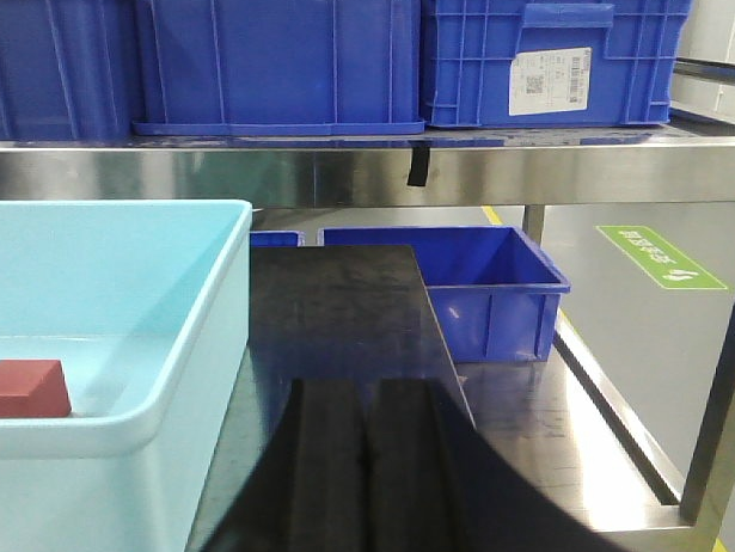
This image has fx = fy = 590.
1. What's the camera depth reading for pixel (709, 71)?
93.8 centimetres
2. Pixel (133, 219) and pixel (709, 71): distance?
92.9 centimetres
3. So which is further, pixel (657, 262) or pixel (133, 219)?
pixel (657, 262)
